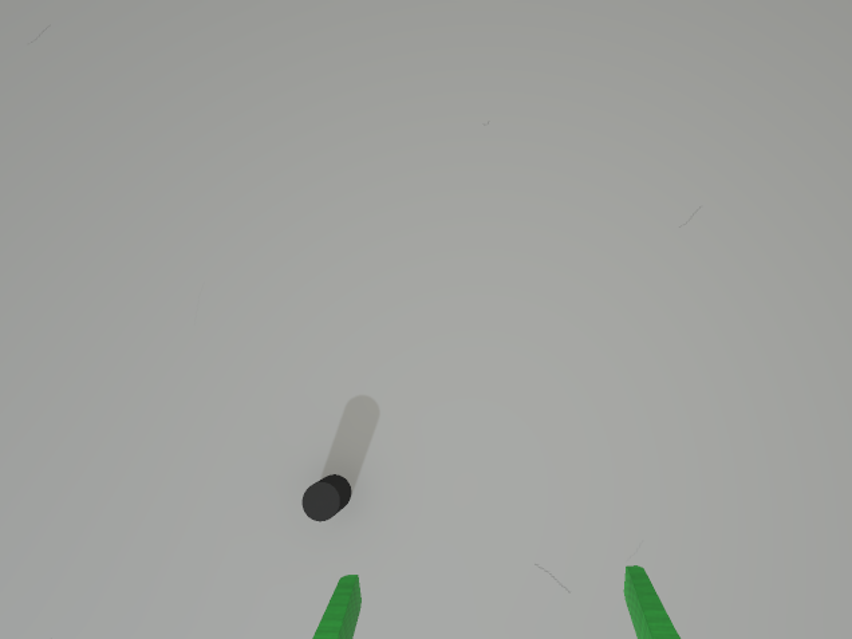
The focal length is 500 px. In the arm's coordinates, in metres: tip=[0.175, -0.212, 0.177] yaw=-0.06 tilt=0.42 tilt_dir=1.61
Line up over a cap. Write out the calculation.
Cap: pixel (326, 497)
Spot straight below the gripper: (501, 476)
Offset right in the image ≈ -0.074 m
Offset up in the image ≈ -0.004 m
Image right, in the arm's axes = (cos(yaw), sin(yaw)) = (cos(-0.06), sin(-0.06)) = (0.998, -0.060)
Image up, in the arm's axes = (-sin(yaw), cos(yaw)) = (0.060, 0.998)
Move = offset right × image right + offset up × image up = -0.074 × (0.998, -0.060) + (-0.004) × (0.060, 0.998) = (-0.074, 0.000) m
Goal = tip + move = (0.175, -0.212) + (-0.074, 0.000) = (0.101, -0.212) m
Distance to move = √((-0.074)² + 0.000²) = 0.074 m
Already lined up (within 0.02 m)? 0.074 ≥ 0.02, so no
